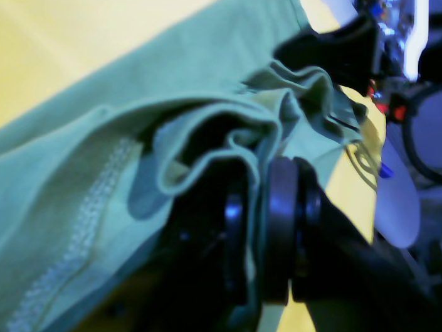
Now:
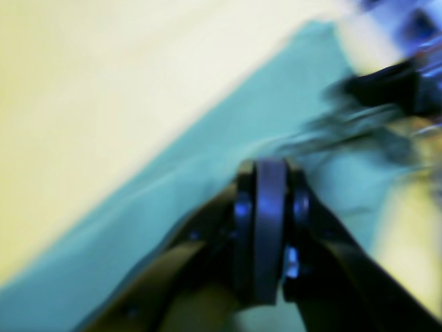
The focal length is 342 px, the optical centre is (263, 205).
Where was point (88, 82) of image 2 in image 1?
out of view
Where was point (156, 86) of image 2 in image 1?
[34, 18]
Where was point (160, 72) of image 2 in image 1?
[42, 0]
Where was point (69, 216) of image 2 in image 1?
out of view
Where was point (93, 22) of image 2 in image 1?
out of view
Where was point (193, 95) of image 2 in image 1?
[91, 35]
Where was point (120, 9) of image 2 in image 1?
out of view
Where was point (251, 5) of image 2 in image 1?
out of view
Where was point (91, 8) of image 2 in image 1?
out of view
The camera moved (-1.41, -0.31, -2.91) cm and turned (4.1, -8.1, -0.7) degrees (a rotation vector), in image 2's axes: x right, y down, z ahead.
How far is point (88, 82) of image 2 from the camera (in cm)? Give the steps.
In image 1: out of view, so can't triangulate
Depth ≈ 15.9 cm
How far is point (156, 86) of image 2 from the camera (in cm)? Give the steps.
In image 1: (34, 18)
Lens distortion: small
With the camera's turn undone = (34, 18) rotated by (-4.1, 8.1, 0.7) degrees = (106, 59)
Disparity in x = 106 - 156 = -50 px
Pixels from centre = 106 - 263 = -157 px
Depth = (focal length * move right - pixels from centre * move ahead) / disparity = (342 * (-1.41) - (-157) * (-2.91)) / (-50) = (-482.22 - 456.87) / (-50) = -939.09 / (-50) = 18.8 cm
